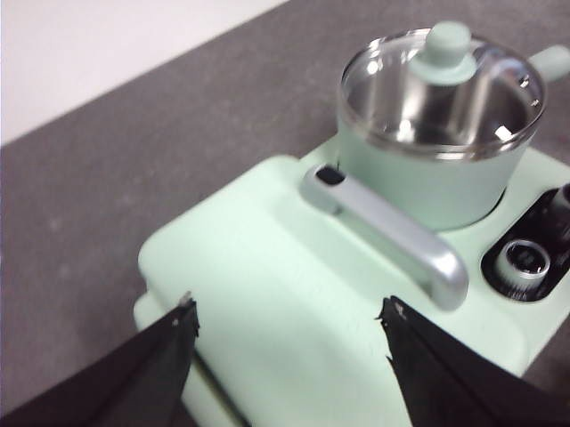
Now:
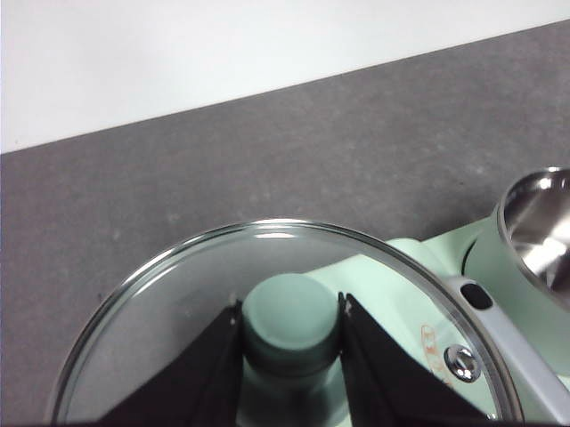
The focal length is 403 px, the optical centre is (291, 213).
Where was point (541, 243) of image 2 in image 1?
[397, 129]
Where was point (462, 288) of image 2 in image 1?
[318, 172]
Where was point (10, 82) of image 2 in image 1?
out of view
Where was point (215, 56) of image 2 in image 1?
[60, 54]
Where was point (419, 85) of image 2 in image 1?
[282, 33]
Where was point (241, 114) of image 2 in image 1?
[111, 106]
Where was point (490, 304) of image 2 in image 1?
[342, 179]
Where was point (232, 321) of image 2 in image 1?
on the gripper
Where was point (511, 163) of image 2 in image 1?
hidden
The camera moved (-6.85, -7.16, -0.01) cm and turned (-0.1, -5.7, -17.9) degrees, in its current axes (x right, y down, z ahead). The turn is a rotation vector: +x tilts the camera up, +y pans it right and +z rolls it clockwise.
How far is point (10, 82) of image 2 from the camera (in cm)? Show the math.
Match in image 1: out of view, so can't triangulate
Depth by eye ≈ 48.5 cm
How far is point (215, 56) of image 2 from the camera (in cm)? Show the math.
Match in image 1: (60, 54)
Lens distortion: small
Corrected for the turn = (60, 54) rotated by (0.1, 5.7, 17.9) degrees = (166, 5)
Parallax in y = 5 - 56 = -51 px
Pixels from centre = 5 - 213 = -208 px
Depth = (focal length * move down - pixels from centre * move ahead) / parallax = (403 * (-7.16) - (-208) * (-0.01)) / (-51) = (-2885.48 - 2.08) / (-51) = -2887.56 / (-51) = 56.6 cm
